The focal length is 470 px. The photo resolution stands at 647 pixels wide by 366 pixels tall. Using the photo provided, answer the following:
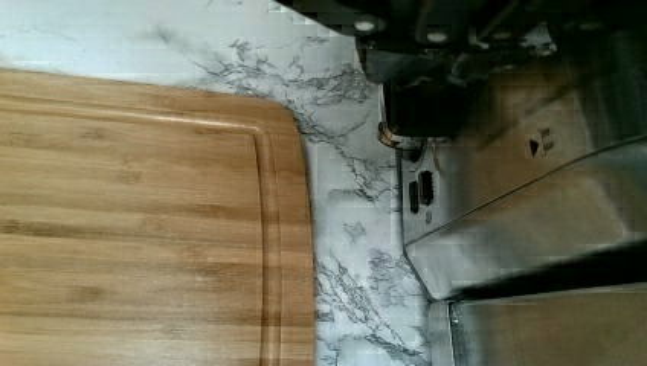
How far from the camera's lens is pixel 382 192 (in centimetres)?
28.2

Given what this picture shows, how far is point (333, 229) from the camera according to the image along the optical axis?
270 mm

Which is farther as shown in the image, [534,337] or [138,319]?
[138,319]

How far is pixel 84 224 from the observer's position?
0.754ft

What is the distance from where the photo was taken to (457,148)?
19.0 cm

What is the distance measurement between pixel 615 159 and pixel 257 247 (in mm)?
169

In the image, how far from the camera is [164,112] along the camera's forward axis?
255 millimetres

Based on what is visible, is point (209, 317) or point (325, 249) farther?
point (325, 249)

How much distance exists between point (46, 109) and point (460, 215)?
21.3 cm

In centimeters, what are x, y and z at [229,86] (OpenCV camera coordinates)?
(-6.2, -5.6, 28.7)

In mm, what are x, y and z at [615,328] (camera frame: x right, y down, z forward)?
(77, 41, 128)

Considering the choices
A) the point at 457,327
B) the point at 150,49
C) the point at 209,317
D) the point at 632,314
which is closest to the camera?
the point at 632,314

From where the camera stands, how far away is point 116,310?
22.1cm

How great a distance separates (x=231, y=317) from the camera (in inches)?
9.00

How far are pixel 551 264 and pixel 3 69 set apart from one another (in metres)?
0.275

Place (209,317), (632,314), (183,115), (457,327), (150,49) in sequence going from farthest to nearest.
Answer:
1. (150,49)
2. (183,115)
3. (209,317)
4. (457,327)
5. (632,314)

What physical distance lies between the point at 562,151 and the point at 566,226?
0.91 inches

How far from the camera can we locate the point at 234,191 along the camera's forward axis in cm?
24.9

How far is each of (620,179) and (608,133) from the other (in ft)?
0.040

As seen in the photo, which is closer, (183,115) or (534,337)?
(534,337)

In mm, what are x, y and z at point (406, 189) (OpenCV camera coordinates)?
(39, 6, 245)

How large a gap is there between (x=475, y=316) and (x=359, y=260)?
87 mm

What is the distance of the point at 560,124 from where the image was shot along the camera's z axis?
0.437 feet
